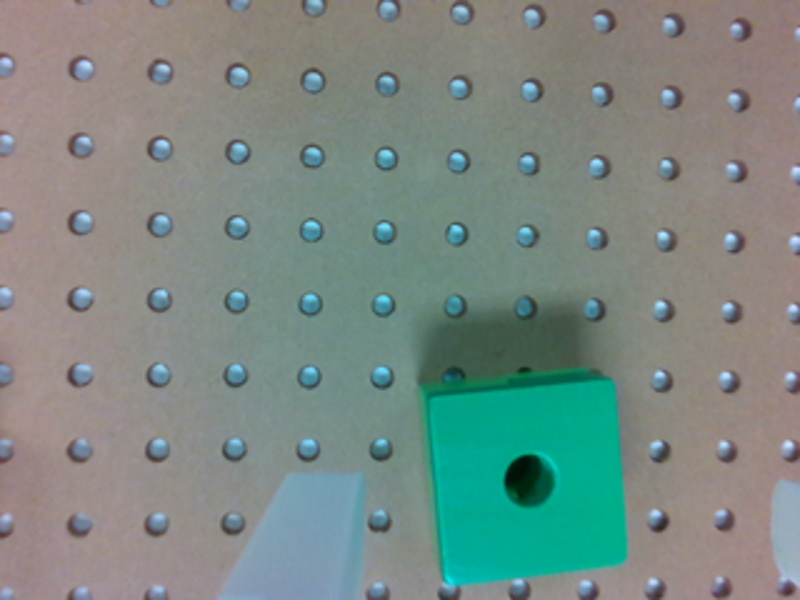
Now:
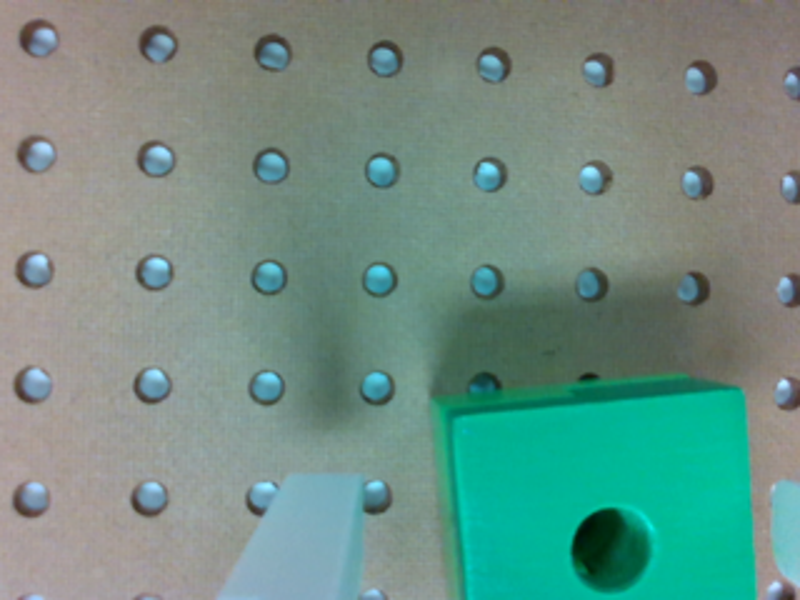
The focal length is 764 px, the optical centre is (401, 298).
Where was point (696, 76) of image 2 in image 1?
[597, 164]
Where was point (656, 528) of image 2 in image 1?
[558, 467]
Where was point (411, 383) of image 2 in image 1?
[405, 374]
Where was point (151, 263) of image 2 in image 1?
[233, 295]
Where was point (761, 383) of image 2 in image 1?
[642, 374]
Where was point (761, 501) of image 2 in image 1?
[642, 453]
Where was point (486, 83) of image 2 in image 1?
[453, 174]
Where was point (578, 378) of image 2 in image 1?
[517, 371]
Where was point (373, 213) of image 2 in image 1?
[379, 261]
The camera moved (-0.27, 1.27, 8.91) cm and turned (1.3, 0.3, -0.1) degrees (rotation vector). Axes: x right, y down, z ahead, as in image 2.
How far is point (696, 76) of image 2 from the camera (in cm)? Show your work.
Match in image 1: (597, 164)
Lens distortion: small
With the camera's turn undone = (597, 164) rotated by (-1.3, -0.3, 0.1) degrees = (592, 182)
Parallax in y = 182 − 76 = 106 px
Pixels from centre = 182 − 298 = -116 px
Depth = (focal length × move down − pixels from centre × move ahead) / parallax = (764 × 1.27 − (-116) × 8.91) / 106 = (970.28 − (-1033.56)) / 106 = 2003.84 / 106 = 18.9 cm
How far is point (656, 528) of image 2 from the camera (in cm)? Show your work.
Match in image 1: (558, 467)
Lens distortion: small
With the camera's turn undone = (558, 467) rotated by (-1.3, -0.3, 0.1) degrees = (554, 485)
Parallax in x = 554 − 656 = -102 px
Pixels from centre = 554 − 401 = 153 px
Depth = (focal length × move right − pixels from centre × move ahead) / parallax = (764 × (-0.27) − 153 × 8.91) / (-102) = (-206.28 − 1363.23) / (-102) = -1569.51 / (-102) = 15.4 cm
